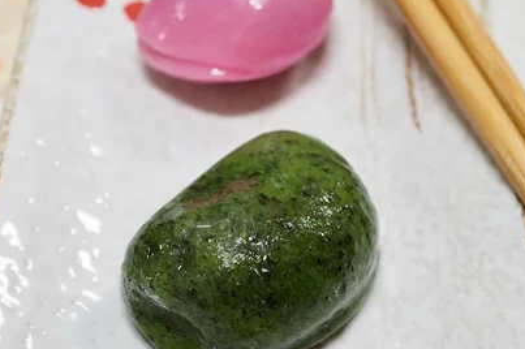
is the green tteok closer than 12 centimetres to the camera no
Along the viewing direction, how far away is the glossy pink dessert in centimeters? approx. 30.0 centimetres
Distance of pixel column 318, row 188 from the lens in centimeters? approx. 26.4 centimetres
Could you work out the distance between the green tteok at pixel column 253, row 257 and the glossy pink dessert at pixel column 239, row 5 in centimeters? approx. 7.2 centimetres
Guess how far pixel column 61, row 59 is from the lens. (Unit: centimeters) approx. 30.2 centimetres
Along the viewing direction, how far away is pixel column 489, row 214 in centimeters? approx. 28.3 centimetres
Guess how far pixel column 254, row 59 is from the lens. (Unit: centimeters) approx. 30.0 centimetres
